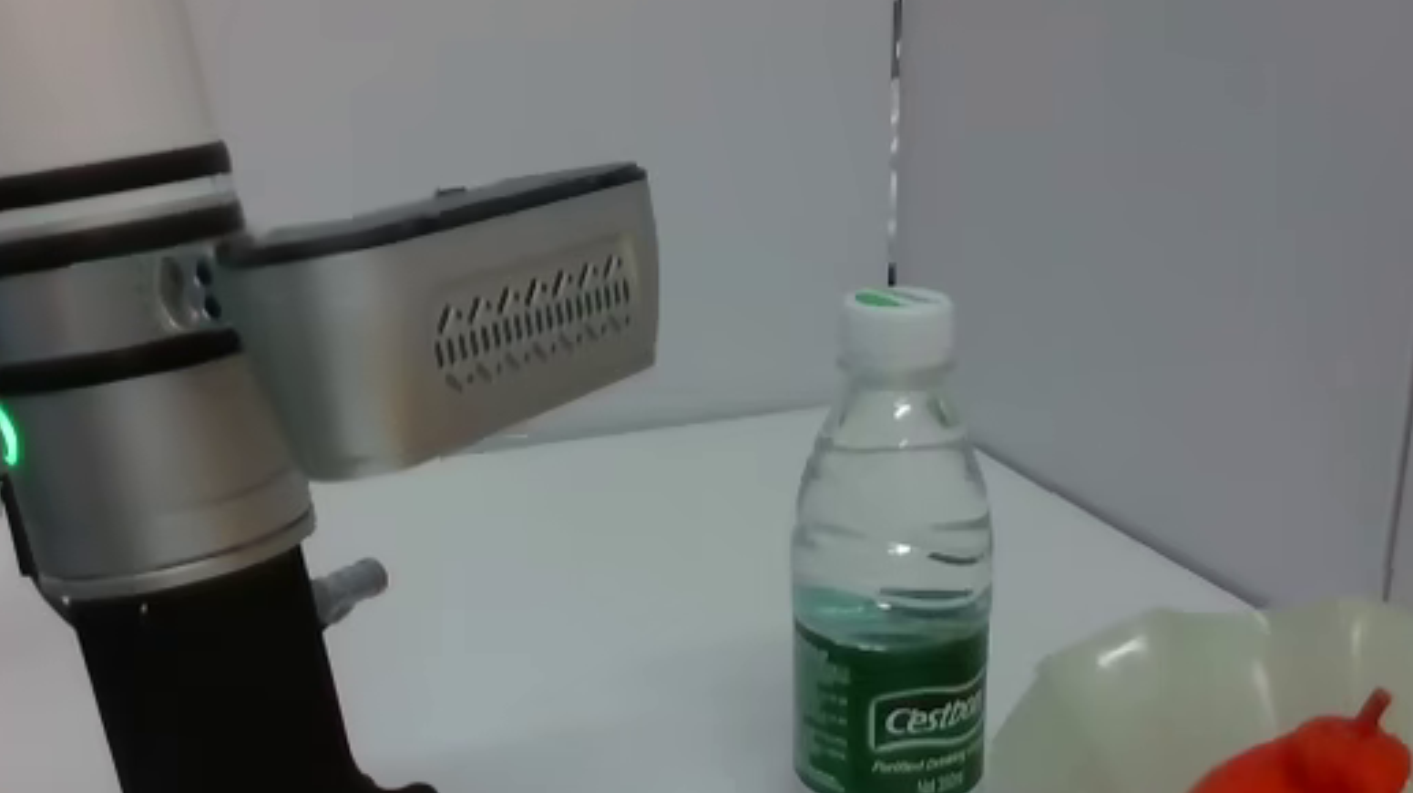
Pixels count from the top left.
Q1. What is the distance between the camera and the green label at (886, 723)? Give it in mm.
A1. Depth: 481 millimeters.

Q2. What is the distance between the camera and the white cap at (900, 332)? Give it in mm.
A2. Depth: 451 millimeters.

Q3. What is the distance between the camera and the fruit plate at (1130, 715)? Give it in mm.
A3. Depth: 537 millimeters.

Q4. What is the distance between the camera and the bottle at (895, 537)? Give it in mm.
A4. Depth: 467 millimeters.

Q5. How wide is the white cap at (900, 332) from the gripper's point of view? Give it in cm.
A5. Close to 3.0 centimeters.

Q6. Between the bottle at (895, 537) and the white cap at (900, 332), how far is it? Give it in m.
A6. My estimate is 0.058 meters.

